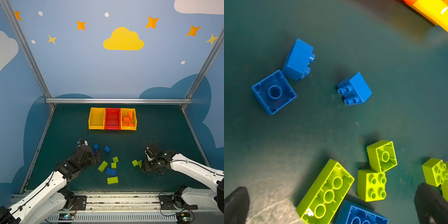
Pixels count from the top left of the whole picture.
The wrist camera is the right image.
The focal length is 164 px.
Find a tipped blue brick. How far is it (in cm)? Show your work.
Pixel: (299, 59)
Opposite edges: (288, 55), (308, 65)
Size in pixels = sqrt((308 - 288)^2 + (65 - 55)^2) = 22 px
Actual size ≈ 2.2 cm
Depth = focal length * actual size / size in pixels = 164 * 2.2 / 22 = 16.4 cm
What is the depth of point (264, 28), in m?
0.187
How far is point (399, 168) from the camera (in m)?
0.259
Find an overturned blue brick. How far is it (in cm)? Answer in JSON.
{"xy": [273, 92], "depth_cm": 16.8}
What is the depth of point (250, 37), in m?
0.179
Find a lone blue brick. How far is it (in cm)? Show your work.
Pixel: (354, 88)
Opposite edges: (346, 78), (361, 103)
Size in pixels = sqrt((361 - 346)^2 + (103 - 78)^2) = 29 px
Actual size ≈ 3.4 cm
Depth = focal length * actual size / size in pixels = 164 * 3.4 / 29 = 19.2 cm
